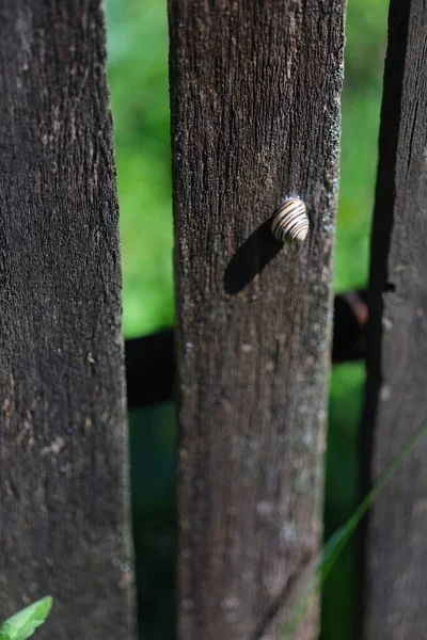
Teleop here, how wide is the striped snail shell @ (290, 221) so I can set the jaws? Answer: 1.9 centimetres
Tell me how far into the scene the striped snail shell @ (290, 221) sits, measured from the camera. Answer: 47.5 centimetres
